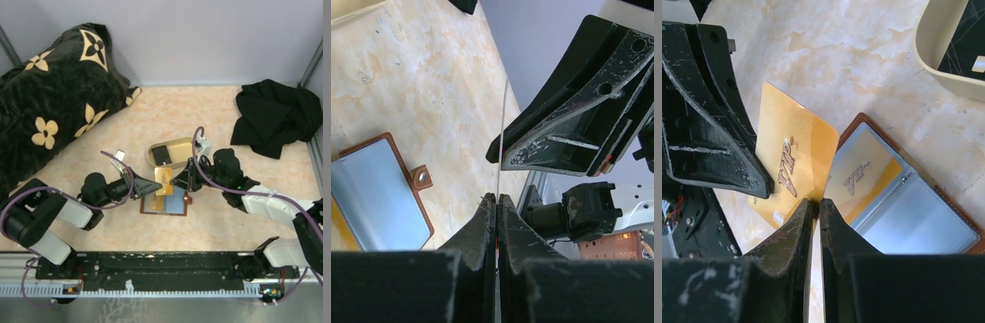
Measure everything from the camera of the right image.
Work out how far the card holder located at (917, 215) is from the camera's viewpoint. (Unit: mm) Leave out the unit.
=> 219
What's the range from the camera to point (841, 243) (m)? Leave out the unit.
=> 0.088
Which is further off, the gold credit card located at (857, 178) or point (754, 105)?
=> point (754, 105)
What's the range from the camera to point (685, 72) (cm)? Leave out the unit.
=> 17.5
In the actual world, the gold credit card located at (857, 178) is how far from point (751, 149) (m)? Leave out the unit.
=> 0.118
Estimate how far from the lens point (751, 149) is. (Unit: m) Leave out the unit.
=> 0.168
